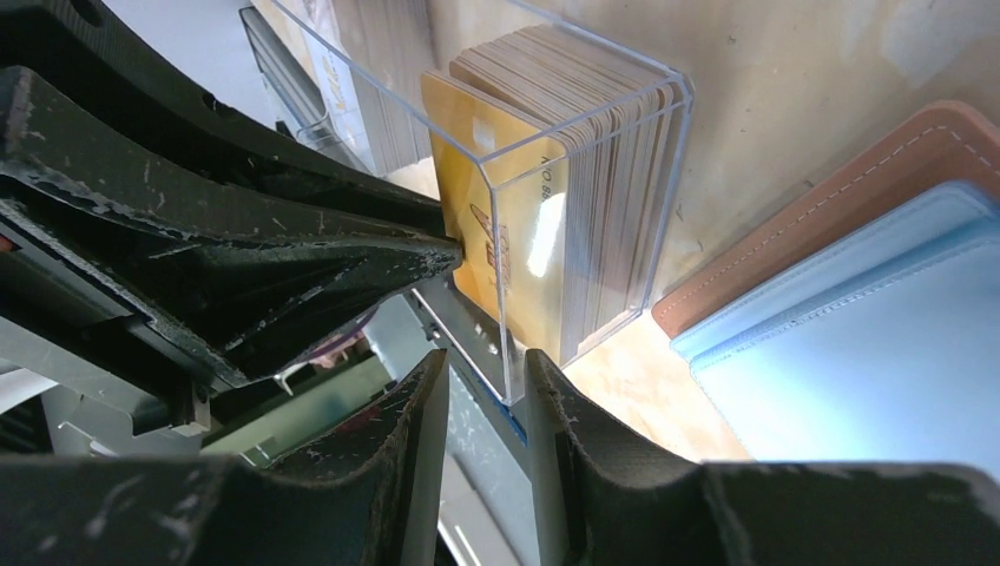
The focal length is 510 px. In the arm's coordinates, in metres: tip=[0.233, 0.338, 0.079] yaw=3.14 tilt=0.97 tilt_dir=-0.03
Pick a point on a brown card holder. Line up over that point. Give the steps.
Brown card holder: at (942, 147)
Where the gripper would land: (543, 325)
Gap right in the picture: about 0.052 m
Gap up in the picture: about 0.077 m
Picture right, in the arm's axes = (cos(yaw), sin(yaw)) = (cos(3.14), sin(3.14)) = (-1.000, 0.002)
Picture up, in the arm's axes = (-sin(yaw), cos(yaw)) = (-0.002, -1.000)
Move = gap right * picture right + gap up * picture up = 0.052 * (-1.000, 0.002) + 0.077 * (-0.002, -1.000) = (-0.052, -0.077) m
Goal = tip + move = (0.233, 0.338) + (-0.052, -0.077) = (0.181, 0.261) m
Length of the move = sqrt((-0.052)^2 + (-0.077)^2) = 0.093 m
Lined up already (within 0.02 m)? 0.093 >= 0.02, so no
